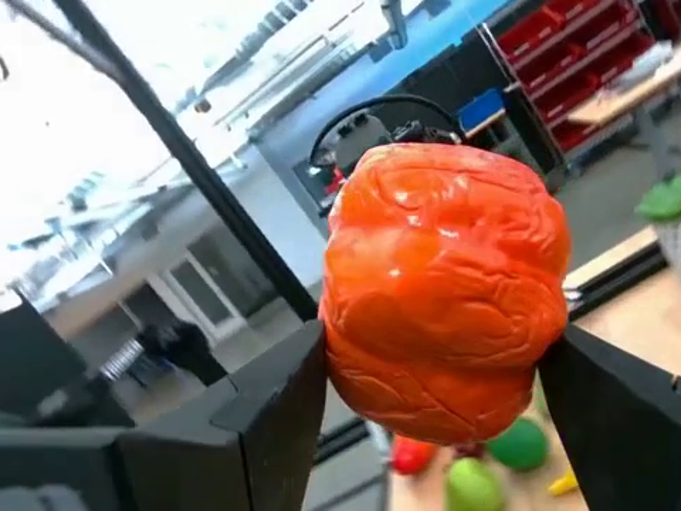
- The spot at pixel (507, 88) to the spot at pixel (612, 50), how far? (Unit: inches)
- 37.7 in
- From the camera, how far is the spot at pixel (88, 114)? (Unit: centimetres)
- 379.8 cm
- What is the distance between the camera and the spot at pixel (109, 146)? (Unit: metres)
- 4.196 m
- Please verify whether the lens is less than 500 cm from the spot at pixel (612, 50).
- Yes
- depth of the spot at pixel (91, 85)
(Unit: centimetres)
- 363.2 cm
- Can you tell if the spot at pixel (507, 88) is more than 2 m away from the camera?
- Yes
